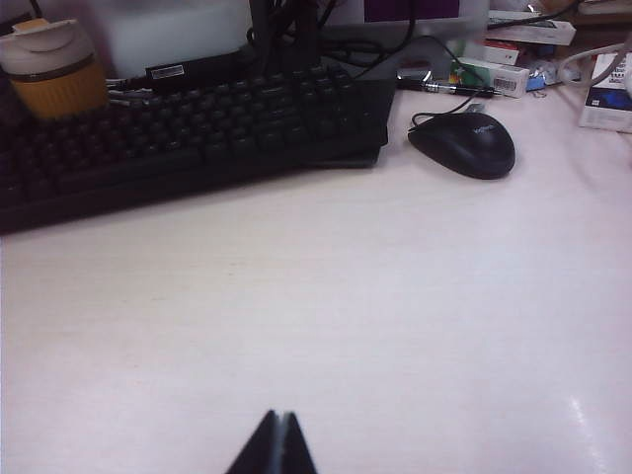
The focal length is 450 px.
- width across the black mouse: 57 millimetres.
- max dimension of the black mouse: 89 millimetres.
- depth of the black mouse: 380 millimetres.
- the black keyboard depth estimate: 411 millimetres.
